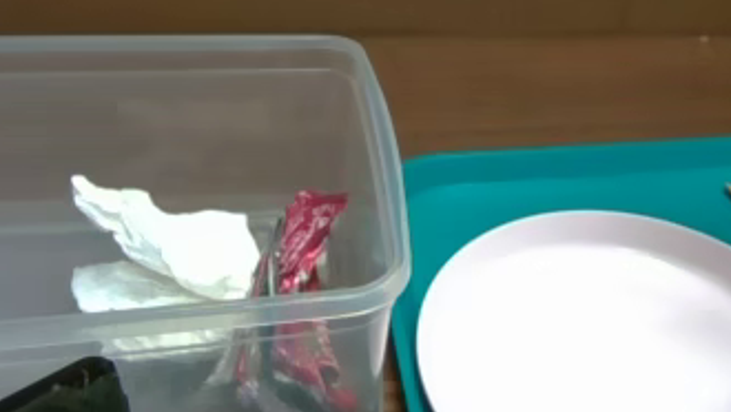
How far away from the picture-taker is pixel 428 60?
0.568m

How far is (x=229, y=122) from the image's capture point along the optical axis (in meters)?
0.357

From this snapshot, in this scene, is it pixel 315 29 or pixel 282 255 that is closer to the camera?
pixel 282 255

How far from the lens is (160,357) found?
0.675 ft

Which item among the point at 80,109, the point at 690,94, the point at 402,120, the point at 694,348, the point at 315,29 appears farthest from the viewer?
the point at 315,29

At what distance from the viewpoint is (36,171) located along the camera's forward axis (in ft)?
1.200

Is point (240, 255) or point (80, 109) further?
point (80, 109)

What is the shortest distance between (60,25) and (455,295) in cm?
41.8

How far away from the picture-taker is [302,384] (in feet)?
0.730

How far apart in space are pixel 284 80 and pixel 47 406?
26.8 centimetres

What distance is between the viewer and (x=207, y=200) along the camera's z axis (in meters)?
0.384

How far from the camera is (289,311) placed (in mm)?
206

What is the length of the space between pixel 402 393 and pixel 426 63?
32.4 cm

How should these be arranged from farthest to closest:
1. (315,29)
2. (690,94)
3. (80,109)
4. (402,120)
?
1. (315,29)
2. (690,94)
3. (402,120)
4. (80,109)

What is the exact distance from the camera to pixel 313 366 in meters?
0.219

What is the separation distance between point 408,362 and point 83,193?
14.9cm

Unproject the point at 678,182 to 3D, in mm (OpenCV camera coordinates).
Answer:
(193, -13, 422)

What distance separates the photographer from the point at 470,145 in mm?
465

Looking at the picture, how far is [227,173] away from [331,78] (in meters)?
0.077

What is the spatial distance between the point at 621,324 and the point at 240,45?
0.710 feet

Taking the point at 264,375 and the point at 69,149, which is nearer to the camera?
the point at 264,375

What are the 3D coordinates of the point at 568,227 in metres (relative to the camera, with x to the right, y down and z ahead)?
(0.103, 0.011, 0.359)

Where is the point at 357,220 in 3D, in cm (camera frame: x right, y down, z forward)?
(-0.2, 0.5, 28.8)
